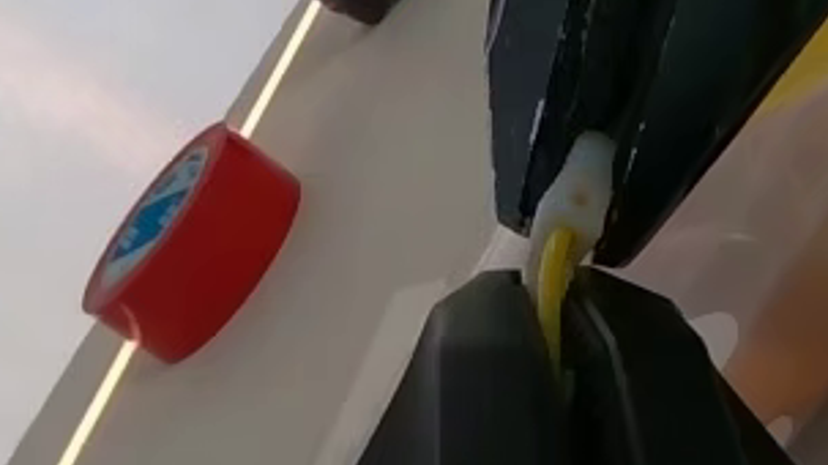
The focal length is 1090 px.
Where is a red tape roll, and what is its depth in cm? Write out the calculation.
Pixel: (200, 239)
Opposite edges: (130, 338), (260, 152)
Size in the image = sqrt((260 - 130)^2 + (338 - 152)^2) = 227 px
Physical size ≈ 10.3 cm
Distance from the camera = focal length * physical size / size in the image = 1090 * 10.3 / 227 = 49.5 cm
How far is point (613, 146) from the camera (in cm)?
9.4
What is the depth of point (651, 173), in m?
0.092
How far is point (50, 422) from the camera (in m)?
0.612
